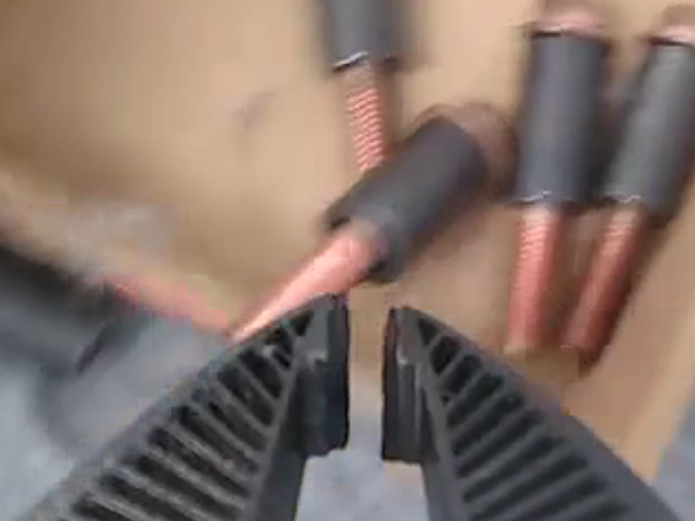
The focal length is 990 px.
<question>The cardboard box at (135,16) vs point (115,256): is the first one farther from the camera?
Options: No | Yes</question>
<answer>Yes</answer>
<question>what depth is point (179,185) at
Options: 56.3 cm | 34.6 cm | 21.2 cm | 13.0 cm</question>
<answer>21.2 cm</answer>
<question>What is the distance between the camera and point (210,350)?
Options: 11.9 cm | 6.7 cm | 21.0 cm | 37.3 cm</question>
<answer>21.0 cm</answer>
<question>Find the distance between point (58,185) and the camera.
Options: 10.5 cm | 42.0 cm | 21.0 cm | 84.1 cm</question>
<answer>21.0 cm</answer>
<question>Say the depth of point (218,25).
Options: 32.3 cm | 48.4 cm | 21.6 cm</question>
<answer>21.6 cm</answer>
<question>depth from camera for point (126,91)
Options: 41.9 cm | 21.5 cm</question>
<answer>21.5 cm</answer>
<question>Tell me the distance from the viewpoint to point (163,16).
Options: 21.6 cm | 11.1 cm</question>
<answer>21.6 cm</answer>
